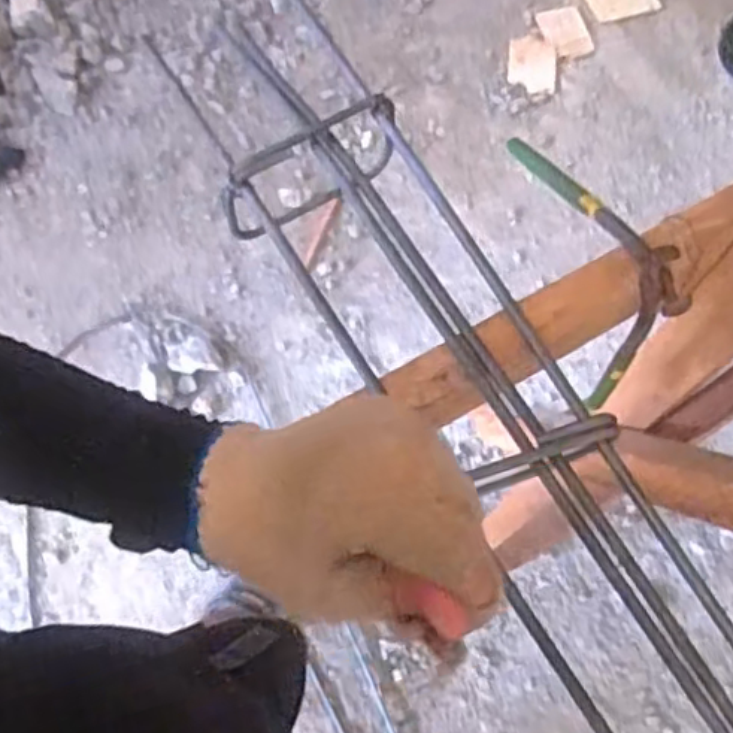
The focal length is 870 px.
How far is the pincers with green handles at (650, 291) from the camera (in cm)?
67.9
